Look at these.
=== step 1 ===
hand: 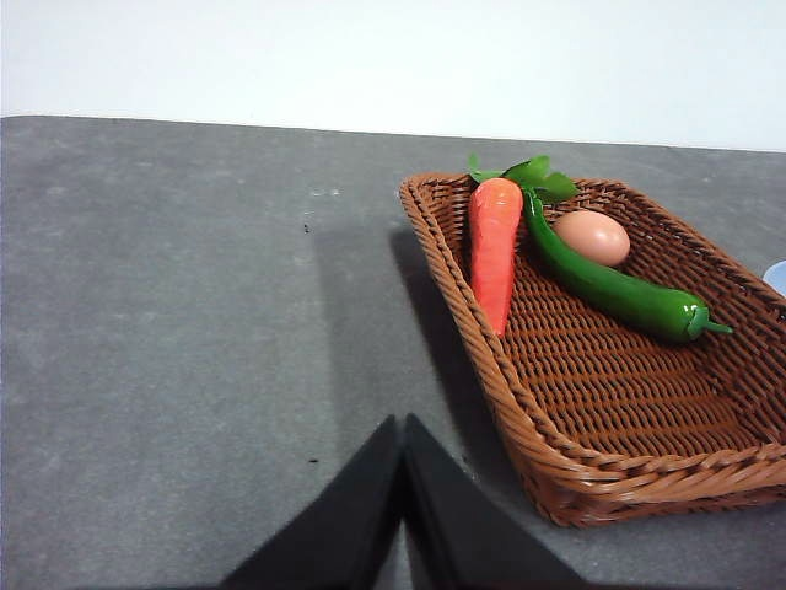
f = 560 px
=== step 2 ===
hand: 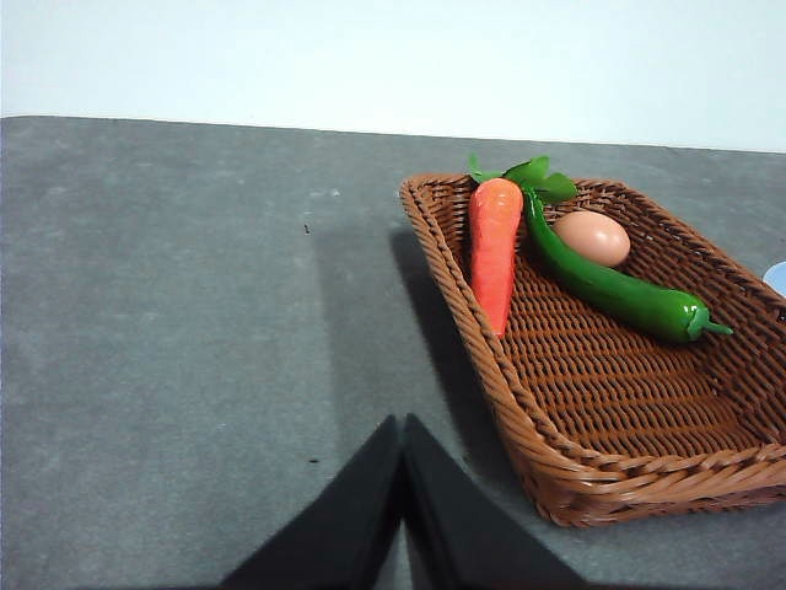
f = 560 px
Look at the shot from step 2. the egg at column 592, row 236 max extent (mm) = 54
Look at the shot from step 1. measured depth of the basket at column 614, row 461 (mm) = 196
